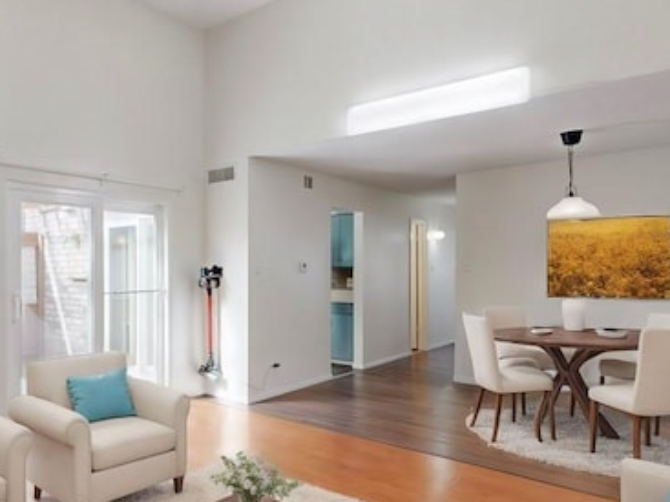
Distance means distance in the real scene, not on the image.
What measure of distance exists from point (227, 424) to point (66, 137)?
117 inches

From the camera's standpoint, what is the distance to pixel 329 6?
203 inches

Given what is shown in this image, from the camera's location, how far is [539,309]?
6524 mm

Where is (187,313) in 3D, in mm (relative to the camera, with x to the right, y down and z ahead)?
(-1630, 679, 5856)

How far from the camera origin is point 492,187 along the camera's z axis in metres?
6.89

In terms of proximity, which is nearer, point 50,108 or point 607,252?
point 50,108

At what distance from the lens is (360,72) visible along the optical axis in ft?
16.1

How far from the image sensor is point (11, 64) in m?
4.26

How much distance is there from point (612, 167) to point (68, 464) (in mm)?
5738

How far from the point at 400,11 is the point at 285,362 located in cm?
373

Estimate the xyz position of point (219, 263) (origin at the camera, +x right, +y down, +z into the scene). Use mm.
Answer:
(-1282, 141, 5961)

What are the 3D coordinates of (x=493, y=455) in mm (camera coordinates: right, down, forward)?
(1159, 1532, 4293)

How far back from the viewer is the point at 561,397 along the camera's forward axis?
6320mm

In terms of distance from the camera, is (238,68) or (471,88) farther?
(238,68)

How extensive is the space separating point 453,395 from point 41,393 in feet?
14.4

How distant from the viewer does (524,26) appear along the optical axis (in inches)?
163

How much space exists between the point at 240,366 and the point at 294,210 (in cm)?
189

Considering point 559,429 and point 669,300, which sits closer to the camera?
point 559,429

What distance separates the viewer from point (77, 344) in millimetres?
4830

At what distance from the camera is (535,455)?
4.29m

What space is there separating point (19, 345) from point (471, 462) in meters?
3.73
